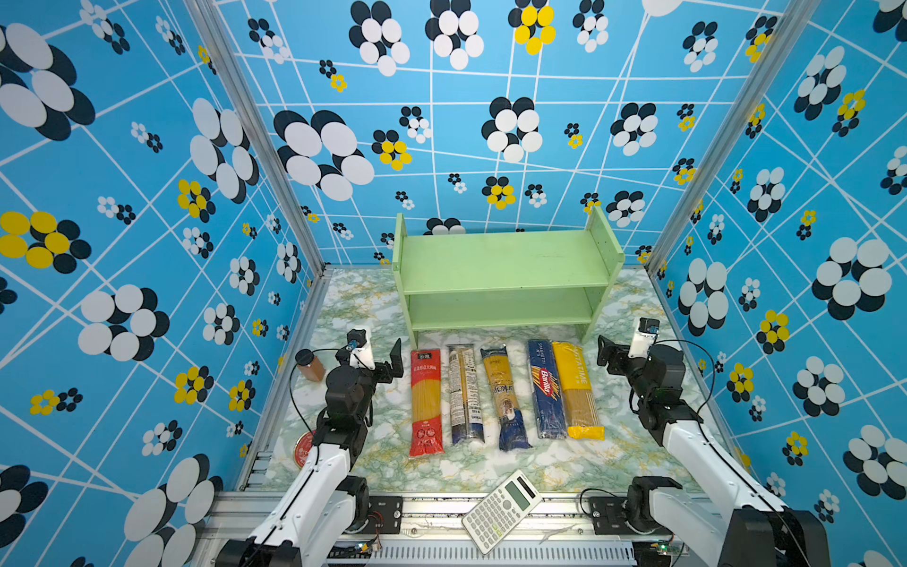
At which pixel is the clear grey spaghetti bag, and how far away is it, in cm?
(466, 410), 86.9 cm
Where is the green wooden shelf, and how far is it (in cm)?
(474, 284), 80.9 cm
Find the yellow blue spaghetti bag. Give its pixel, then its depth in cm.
(512, 433), 82.6 cm
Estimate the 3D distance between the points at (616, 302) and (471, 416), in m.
0.61
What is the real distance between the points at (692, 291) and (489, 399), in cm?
69.9
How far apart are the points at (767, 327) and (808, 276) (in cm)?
14.3
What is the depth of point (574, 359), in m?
0.96
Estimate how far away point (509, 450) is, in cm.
81.6
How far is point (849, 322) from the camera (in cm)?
62.7
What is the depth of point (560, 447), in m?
0.84
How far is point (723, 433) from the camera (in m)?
0.91
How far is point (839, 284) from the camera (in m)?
0.65
